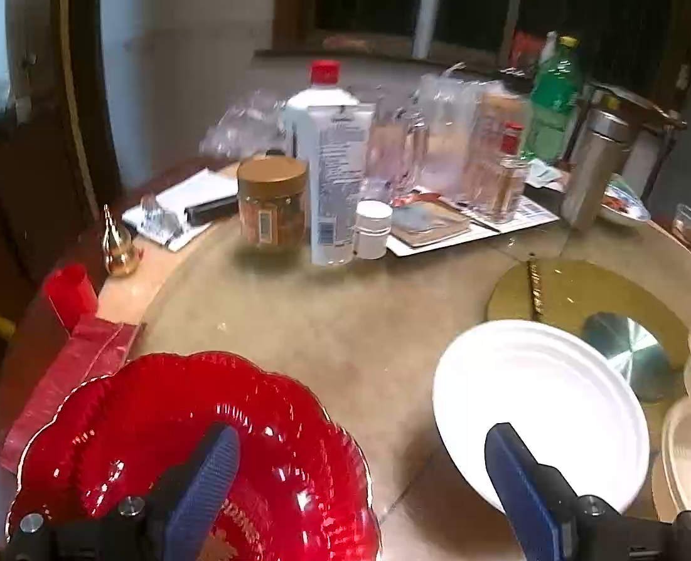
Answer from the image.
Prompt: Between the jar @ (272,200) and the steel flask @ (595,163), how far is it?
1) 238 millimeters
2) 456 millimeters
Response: 2

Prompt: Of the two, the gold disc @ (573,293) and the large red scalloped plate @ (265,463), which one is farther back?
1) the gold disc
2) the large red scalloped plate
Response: 1

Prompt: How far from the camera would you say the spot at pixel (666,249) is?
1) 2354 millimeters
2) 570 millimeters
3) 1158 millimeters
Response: 2

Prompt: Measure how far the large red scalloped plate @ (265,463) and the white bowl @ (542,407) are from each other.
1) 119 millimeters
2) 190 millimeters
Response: 2

